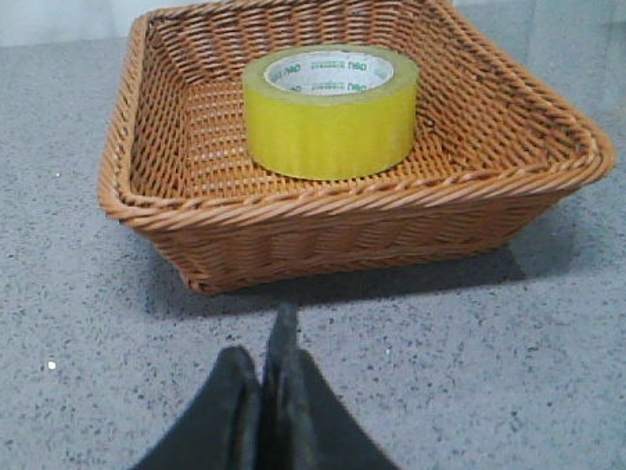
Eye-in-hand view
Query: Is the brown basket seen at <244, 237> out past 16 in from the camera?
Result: No.
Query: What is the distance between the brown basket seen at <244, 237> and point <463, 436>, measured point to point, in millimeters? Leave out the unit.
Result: 124
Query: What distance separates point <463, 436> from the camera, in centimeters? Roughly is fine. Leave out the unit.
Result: 27
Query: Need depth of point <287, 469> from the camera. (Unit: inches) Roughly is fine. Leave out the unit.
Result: 3
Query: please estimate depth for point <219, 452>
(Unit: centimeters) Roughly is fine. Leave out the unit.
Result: 8
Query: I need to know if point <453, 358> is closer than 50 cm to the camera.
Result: Yes.
